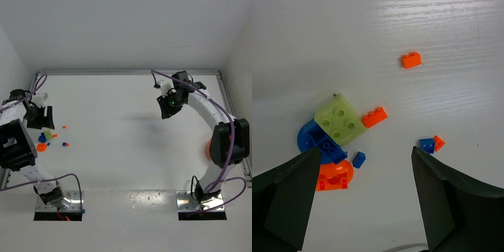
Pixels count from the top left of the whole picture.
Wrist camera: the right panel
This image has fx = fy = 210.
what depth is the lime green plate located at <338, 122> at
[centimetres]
18.9
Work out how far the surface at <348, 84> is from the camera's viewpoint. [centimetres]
19.3
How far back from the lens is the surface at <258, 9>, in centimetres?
15.3
